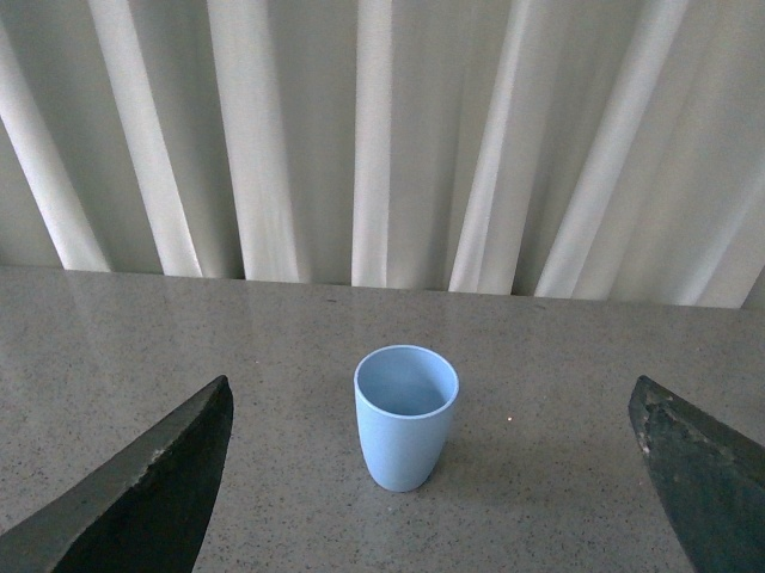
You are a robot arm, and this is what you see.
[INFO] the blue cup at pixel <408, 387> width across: 67 mm
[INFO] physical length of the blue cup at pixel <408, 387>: 116 mm
